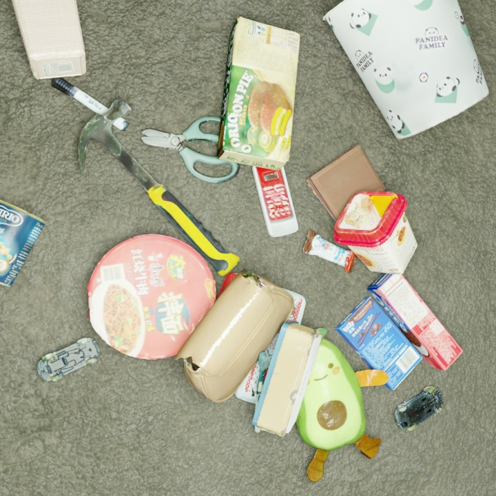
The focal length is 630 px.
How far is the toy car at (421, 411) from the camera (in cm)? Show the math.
Edges: (396, 422), (441, 394)
Actual size ≈ 9.9 cm
Size in the image = √((441 − 396)² + (422 − 394)²) = 53 px
Depth = focal length × actual size / size in the image = 630 × 9.9 / 53 = 117.7 cm
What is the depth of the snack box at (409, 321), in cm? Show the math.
Edges: (379, 275), (452, 364)
Actual size ≈ 21.2 cm
Size in the image = √((452 − 379)² + (364 − 275)²) = 115 px
Depth = focal length × actual size / size in the image = 630 × 21.2 / 115 = 116.1 cm
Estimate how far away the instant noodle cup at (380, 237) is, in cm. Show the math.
Edges: (333, 236), (415, 236)
Actual size ≈ 14.4 cm
Size in the image = 415 − 333 = 82 px
Depth = focal length × actual size / size in the image = 630 × 14.4 / 82 = 110.6 cm
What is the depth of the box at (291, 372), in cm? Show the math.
Edges: (304, 326), (269, 432)
Actual size ≈ 17.8 cm
Size in the image = √((304 − 269)² + (432 − 326)²) = 112 px
Depth = focal length × actual size / size in the image = 630 × 17.8 / 112 = 100.1 cm
